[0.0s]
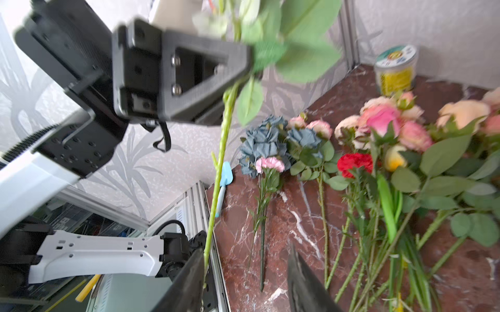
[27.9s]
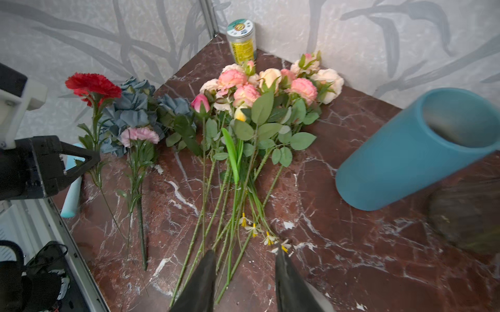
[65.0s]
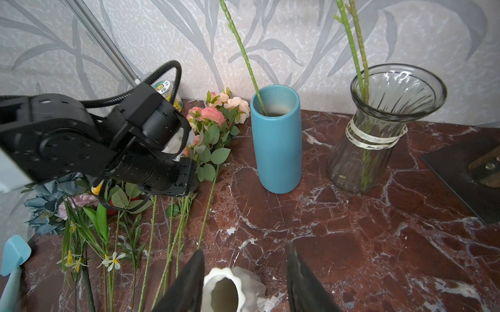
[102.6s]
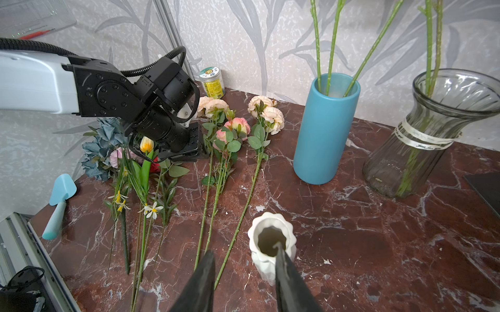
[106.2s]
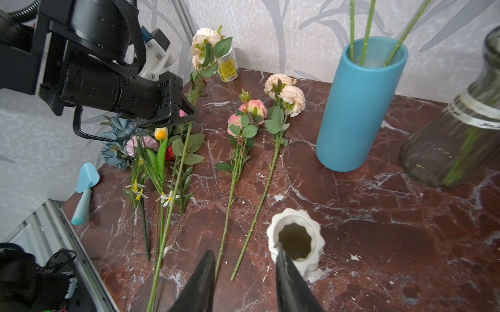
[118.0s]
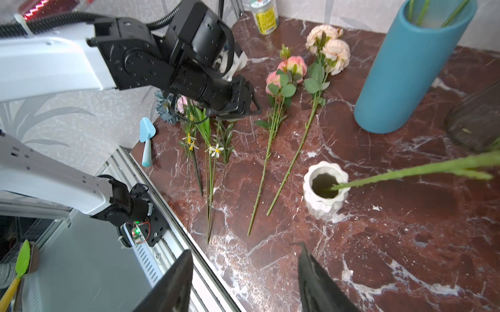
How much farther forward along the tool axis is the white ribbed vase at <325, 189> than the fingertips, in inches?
5.7 inches

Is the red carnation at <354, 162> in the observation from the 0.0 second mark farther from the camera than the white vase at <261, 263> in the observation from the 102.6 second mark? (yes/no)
yes

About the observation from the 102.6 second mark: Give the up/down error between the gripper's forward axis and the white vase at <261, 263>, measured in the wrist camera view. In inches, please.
down 4.2 inches

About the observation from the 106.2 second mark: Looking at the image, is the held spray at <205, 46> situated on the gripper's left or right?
left

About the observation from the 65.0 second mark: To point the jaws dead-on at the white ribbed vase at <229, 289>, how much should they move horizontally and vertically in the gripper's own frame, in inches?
left 0.7 inches; down 4.7 inches

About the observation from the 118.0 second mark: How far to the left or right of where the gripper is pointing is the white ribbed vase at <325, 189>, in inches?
right 4.5 inches

